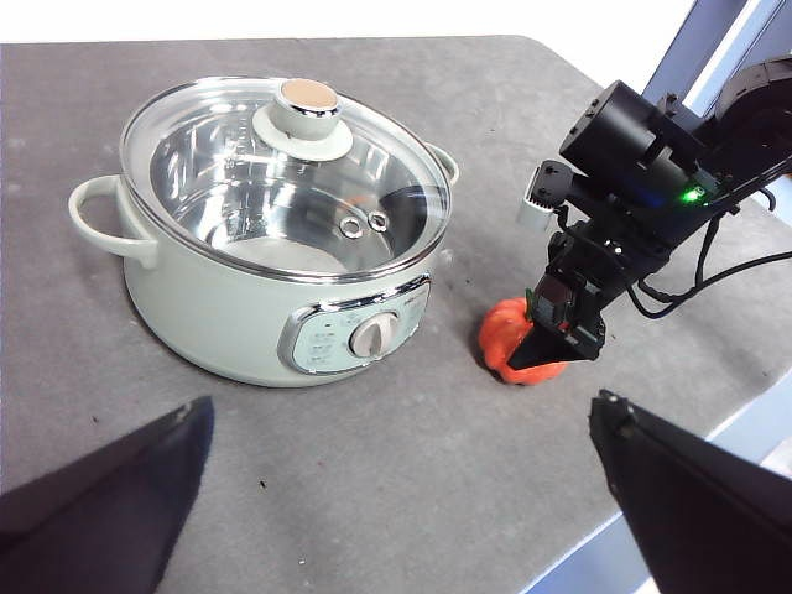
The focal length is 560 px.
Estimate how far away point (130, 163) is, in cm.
36.3
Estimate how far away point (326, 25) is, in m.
0.925
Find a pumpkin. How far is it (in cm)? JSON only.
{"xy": [501, 347], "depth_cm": 48.6}
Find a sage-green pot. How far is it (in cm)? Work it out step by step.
Position in the image: (249, 311)
Edge pixels: (120, 147), (424, 314)
Size in the image = √((424 - 120)² + (314 - 147)²) = 347 px
Real size ≈ 23.8 cm
Depth = focal length × real size / size in the image = 560 × 23.8 / 347 = 38.4 cm
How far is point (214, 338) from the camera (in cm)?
38.6
